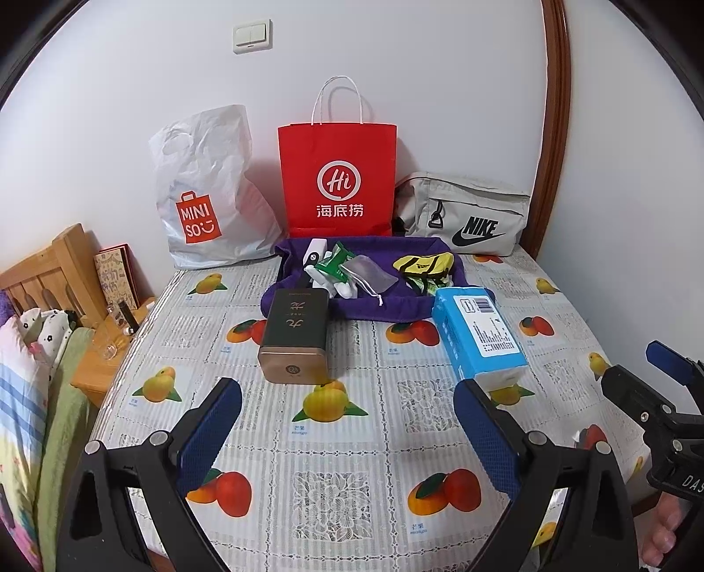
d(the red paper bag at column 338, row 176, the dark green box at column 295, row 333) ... 33.8 cm.
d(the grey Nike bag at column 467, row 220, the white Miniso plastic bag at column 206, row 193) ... 53.4 cm.
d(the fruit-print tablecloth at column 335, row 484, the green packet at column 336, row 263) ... 32.4 cm.
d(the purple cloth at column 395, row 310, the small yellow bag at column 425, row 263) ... 13.2 cm.
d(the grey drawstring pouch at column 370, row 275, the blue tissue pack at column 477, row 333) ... 21.8 cm.
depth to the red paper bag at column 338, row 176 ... 48.9 cm.
